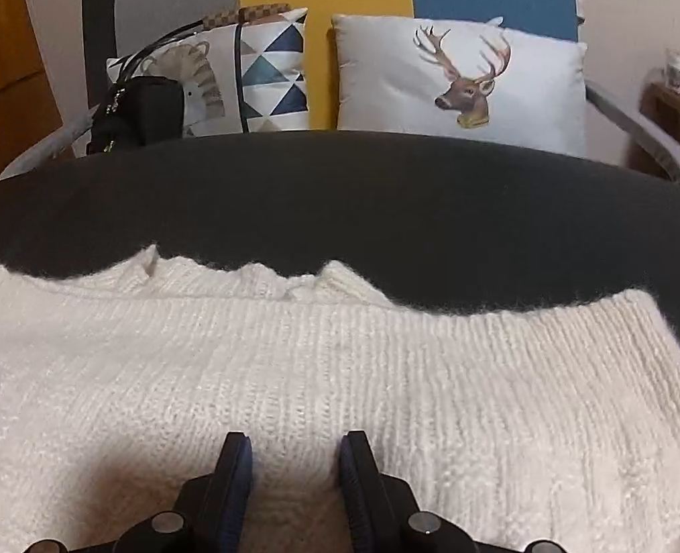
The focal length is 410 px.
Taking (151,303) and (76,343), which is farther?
(151,303)

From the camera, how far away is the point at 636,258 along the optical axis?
0.23 metres

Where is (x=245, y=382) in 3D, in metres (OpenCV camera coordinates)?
(-0.031, 0.035, 0.130)

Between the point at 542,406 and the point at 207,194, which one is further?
the point at 207,194

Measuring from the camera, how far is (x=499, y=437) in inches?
4.26

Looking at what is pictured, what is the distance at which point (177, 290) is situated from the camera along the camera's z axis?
189mm

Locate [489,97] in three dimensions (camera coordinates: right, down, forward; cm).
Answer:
(28.2, -33.9, 68.8)

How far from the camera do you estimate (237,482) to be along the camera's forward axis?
3.45 inches

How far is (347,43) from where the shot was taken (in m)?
0.75

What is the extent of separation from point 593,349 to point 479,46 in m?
0.74

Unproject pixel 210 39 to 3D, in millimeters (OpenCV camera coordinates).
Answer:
(-255, -515, 745)

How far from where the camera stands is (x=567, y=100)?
2.221 ft

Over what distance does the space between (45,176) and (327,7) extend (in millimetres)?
667

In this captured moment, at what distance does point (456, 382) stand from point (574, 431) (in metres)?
0.04

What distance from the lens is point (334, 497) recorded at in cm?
9.9

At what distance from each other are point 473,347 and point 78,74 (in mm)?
1618

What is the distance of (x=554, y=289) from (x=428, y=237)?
0.267 ft

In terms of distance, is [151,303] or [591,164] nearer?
[151,303]

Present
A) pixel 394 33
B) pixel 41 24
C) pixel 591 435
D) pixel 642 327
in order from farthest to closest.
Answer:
pixel 41 24 > pixel 394 33 > pixel 642 327 > pixel 591 435

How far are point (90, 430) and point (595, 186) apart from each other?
15.41 inches

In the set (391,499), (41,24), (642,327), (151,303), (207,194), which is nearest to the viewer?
(391,499)

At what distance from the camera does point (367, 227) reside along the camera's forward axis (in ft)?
0.84

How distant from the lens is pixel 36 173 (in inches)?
18.56
